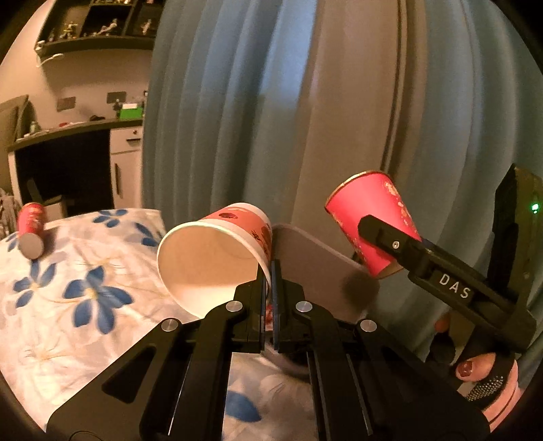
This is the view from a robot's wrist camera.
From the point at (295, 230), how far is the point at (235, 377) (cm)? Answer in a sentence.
A straight line from the point at (295, 230) to the point at (235, 377) would be 28.8 cm long.
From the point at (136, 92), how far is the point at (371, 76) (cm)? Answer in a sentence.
A straight line from the point at (136, 92) to the point at (371, 76) would be 170.6 cm long.
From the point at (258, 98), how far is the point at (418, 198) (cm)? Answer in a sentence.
A straight line from the point at (258, 98) to the point at (418, 198) would be 50.7 cm long.
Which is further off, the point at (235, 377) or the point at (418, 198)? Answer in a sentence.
Given the point at (235, 377) and the point at (418, 198), the farther one from the lens is the point at (418, 198).
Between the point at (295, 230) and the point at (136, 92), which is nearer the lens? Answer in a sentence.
Comparing how far the point at (136, 92) and the point at (295, 230) are from the camera, the nearer is the point at (295, 230).
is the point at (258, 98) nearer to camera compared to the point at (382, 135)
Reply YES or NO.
NO
